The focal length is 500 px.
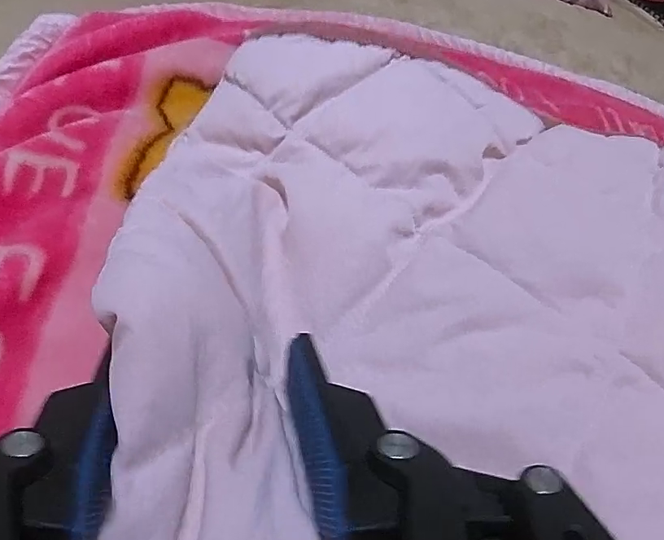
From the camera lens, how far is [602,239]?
0.17 meters

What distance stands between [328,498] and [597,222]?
0.16 m

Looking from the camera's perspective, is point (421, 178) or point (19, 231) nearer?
point (421, 178)

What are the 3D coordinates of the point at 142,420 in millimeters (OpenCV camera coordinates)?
(-36, 30, 90)

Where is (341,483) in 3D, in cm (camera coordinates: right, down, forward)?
(0.3, 3.6, 7.9)

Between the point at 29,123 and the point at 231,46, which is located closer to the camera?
the point at 29,123

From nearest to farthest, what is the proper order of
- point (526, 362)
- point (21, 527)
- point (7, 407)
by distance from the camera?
point (21, 527)
point (526, 362)
point (7, 407)

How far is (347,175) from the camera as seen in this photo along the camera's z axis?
0.566ft

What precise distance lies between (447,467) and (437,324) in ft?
0.22

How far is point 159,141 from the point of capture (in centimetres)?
29.6

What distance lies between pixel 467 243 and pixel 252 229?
0.236 feet

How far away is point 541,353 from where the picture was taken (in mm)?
142

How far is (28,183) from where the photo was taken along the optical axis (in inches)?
9.77

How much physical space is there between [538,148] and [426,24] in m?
0.48

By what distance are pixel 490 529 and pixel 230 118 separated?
0.17m

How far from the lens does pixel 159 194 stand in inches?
5.76

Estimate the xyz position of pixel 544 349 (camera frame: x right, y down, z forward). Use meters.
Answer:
(0.066, 0.025, 0.143)

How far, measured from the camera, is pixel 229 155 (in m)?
0.18

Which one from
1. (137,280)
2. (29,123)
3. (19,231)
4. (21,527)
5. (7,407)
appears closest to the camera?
(21,527)

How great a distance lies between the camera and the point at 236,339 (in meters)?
0.12

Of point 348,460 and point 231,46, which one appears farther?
point 231,46

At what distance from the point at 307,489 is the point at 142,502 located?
0.103ft

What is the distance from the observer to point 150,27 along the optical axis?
15.39 inches
